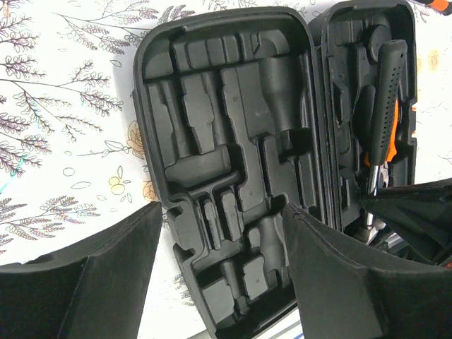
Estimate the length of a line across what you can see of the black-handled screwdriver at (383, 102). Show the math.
Physical size ≈ 14.4 cm
Endpoints: (367, 187), (395, 40)
Size in pixels = √((395 − 367)² + (187 − 40)²) = 150 px
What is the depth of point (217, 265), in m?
0.225
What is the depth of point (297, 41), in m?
0.213
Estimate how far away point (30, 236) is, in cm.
16.6
